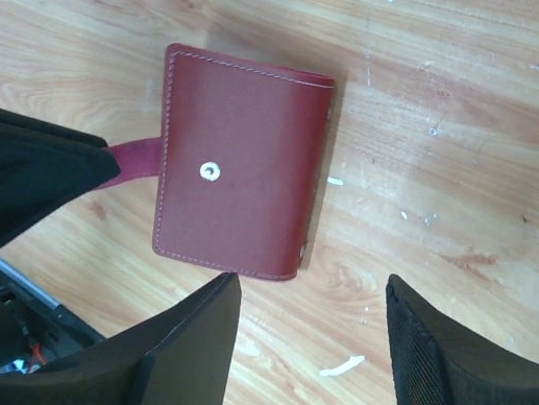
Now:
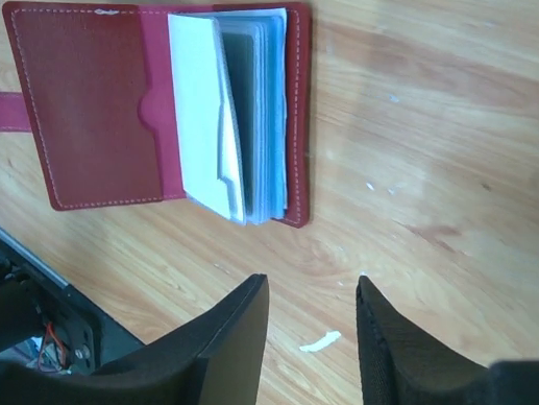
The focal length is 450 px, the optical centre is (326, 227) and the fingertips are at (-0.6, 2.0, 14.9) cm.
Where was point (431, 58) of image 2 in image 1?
[474, 96]
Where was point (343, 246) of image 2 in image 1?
[373, 273]
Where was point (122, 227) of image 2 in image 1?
[128, 248]
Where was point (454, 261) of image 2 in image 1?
[487, 289]
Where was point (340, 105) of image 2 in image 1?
[377, 136]
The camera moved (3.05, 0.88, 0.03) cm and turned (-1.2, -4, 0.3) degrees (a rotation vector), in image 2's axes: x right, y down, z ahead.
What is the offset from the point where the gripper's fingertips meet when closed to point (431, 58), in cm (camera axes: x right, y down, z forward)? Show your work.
In image 1: (474, 96)
Lens distortion: small
Corrected for the turn = (474, 96) rotated by (1.2, 4, -0.3) degrees = (510, 81)
Parallax in x = 510 - 431 = 79 px
Pixels from centre = 510 - 326 = 184 px
Depth = (focal length * move right - pixels from centre * move ahead) / parallax = (450 * 3.05 - 184 * 0.03) / 79 = (1372.5 - 5.52) / 79 = 1366.98 / 79 = 17.3 cm
Right of the camera = (x - centre x) * depth / focal length = (431 - 326) * 17.3 / 450 = 4.0 cm
Down from the camera = (y - centre y) * depth / focal length = (58 - 227) * 17.3 / 450 = -6.5 cm
From the fingertips = (right, down, depth) - fingertips = (4.0, -6.5, 17.3) - (-0.6, 2.0, 14.9) = (4.6, -8.5, 2.4) cm
If I closed now, would that point be between the fingertips? no
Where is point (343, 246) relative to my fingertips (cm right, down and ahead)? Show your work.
In image 1: (373, 273)
Lens distortion: small
Corrected for the turn = (373, 273) rotated by (1.2, 4, -0.3) degrees = (405, 264)
Parallax in x = 405 - 343 = 62 px
Pixels from centre = 405 - 326 = 79 px
Depth = (focal length * move right - pixels from centre * move ahead) / parallax = (450 * 3.05 - 79 * 0.03) / 62 = (1372.5 - 2.37) / 62 = 1370.13 / 62 = 22.1 cm
Right of the camera = (x - centre x) * depth / focal length = (343 - 326) * 22.1 / 450 = 0.8 cm
Down from the camera = (y - centre y) * depth / focal length = (246 - 227) * 22.1 / 450 = 0.9 cm
From the fingertips = (right, down, depth) - fingertips = (0.8, 0.9, 22.1) - (-0.6, 2.0, 14.9) = (1.4, -1.1, 7.2) cm
If I closed now, would that point be between the fingertips? no
